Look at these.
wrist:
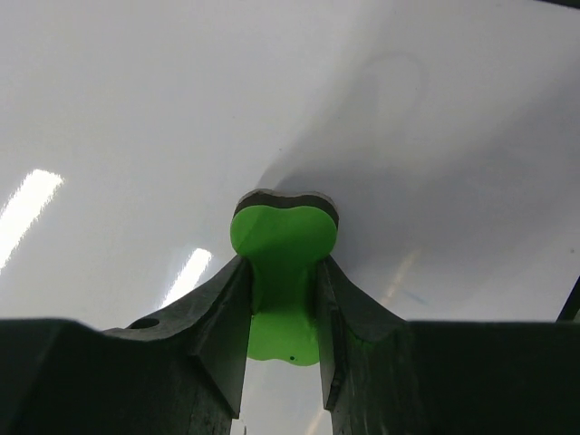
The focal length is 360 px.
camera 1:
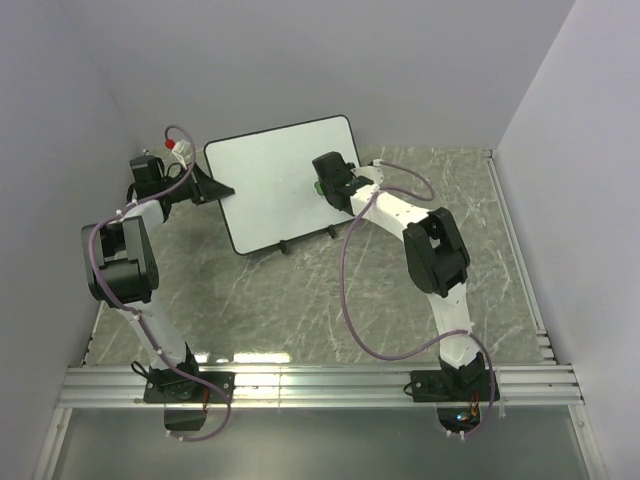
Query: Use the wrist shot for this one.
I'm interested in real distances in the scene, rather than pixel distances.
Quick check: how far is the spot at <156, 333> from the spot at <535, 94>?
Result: 16.0 centimeters.
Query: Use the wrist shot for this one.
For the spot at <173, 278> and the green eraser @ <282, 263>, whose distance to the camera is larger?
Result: The spot at <173, 278>.
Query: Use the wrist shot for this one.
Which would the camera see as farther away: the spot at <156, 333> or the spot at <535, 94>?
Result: The spot at <535, 94>.
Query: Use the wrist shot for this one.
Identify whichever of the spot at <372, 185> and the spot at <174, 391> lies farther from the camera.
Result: The spot at <372, 185>.
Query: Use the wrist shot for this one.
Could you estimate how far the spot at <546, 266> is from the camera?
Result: 15.5 centimeters.
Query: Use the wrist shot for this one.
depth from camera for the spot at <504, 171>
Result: 15.1 centimeters.
